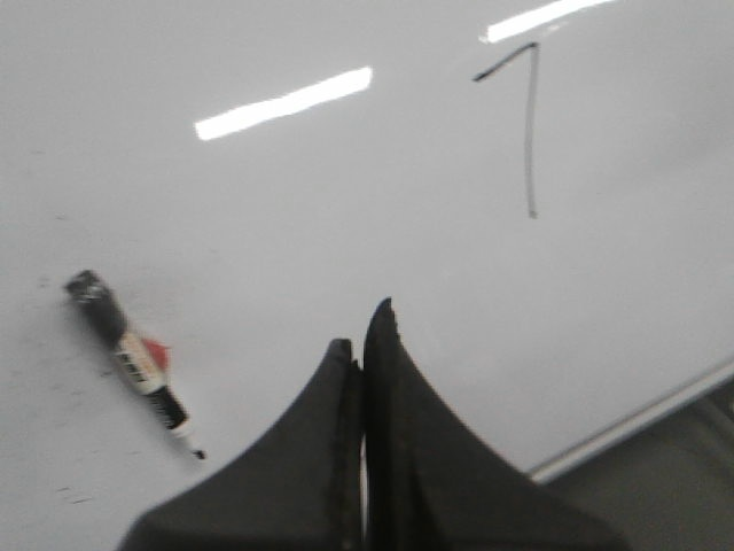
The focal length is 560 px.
From the camera's viewpoint, the farther of the point at (x=8, y=418) and the point at (x=704, y=102) is the point at (x=704, y=102).
The camera depth at the point at (x=72, y=332) is 35.4 centimeters.
The distance between the lens and the point at (x=218, y=340) is 38.4 centimeters.
Between the point at (x=91, y=78) and the point at (x=296, y=201), the object deeper in the scene is the point at (x=296, y=201).
The point at (x=704, y=102) and the point at (x=72, y=332) sit about 51.8 centimeters from each other.
